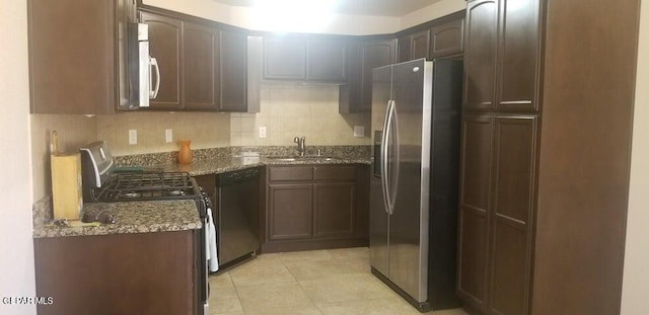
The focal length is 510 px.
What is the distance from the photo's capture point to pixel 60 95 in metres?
2.08

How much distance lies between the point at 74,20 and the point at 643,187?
2914 millimetres

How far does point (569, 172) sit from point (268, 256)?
284 centimetres

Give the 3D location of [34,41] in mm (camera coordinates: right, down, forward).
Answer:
(-1150, -463, 2043)

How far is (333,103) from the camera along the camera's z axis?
547 cm

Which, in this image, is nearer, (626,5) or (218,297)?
(626,5)

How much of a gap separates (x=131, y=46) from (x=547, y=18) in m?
2.07

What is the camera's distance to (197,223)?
2191 mm

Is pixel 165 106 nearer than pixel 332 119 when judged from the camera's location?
Yes

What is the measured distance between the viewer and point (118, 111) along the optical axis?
7.54 ft

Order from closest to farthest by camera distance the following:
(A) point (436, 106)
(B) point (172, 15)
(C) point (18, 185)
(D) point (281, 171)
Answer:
(C) point (18, 185) < (A) point (436, 106) < (B) point (172, 15) < (D) point (281, 171)

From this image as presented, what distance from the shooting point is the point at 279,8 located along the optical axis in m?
5.04

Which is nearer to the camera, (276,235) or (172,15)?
(172,15)

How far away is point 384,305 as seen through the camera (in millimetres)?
3605

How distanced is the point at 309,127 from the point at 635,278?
11.0 feet

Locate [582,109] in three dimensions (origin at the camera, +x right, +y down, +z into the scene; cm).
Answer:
(137, -25, 273)

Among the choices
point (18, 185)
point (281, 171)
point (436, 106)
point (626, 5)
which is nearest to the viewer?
point (18, 185)

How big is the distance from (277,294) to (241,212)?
85 centimetres

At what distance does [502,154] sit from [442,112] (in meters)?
0.59

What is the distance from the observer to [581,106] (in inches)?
107

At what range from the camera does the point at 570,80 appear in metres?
2.68

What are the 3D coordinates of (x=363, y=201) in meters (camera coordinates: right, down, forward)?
(0.38, 0.42, 5.00)

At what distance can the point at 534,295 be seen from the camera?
9.02 ft
